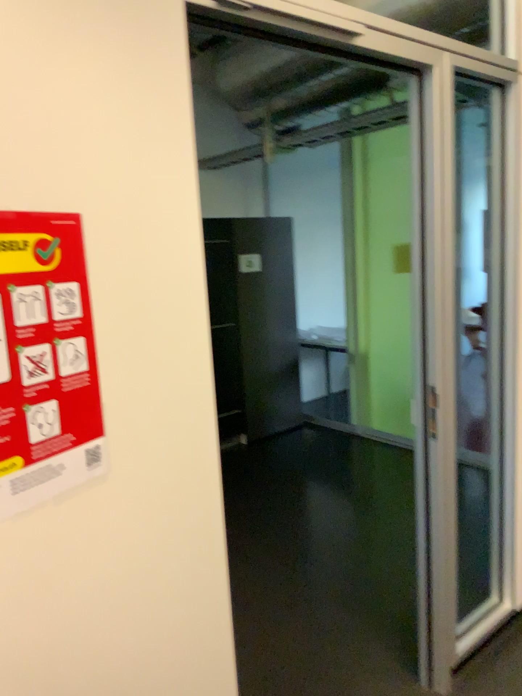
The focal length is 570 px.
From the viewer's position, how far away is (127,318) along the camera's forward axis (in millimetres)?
981

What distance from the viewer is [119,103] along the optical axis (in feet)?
3.09

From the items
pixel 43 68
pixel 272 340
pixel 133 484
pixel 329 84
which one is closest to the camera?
pixel 43 68

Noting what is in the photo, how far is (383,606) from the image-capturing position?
2.59 metres

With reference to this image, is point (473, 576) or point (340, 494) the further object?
point (340, 494)

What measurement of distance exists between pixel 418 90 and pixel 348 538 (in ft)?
7.83

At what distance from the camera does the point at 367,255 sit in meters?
4.65

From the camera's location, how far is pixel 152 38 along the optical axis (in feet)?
3.33

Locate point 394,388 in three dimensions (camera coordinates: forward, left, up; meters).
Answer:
(4.67, -1.09, -0.39)

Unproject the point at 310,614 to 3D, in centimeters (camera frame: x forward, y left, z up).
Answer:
(254, -22, -121)

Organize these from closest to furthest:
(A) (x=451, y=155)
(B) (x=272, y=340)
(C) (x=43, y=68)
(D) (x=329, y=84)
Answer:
(C) (x=43, y=68), (A) (x=451, y=155), (D) (x=329, y=84), (B) (x=272, y=340)

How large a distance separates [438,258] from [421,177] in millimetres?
253

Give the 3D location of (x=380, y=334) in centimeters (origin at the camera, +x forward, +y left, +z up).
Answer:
(470, -99, 5)

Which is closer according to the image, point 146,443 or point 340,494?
point 146,443

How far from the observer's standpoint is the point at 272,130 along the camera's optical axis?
4.14 metres

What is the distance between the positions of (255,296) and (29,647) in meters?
3.96

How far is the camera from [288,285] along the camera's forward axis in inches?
194

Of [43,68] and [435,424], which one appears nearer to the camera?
[43,68]

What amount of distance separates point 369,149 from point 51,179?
13.3 feet

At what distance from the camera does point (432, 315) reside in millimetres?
1832

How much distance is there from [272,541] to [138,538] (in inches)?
93.1

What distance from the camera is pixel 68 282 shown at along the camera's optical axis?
86 cm

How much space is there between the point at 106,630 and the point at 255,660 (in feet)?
4.97
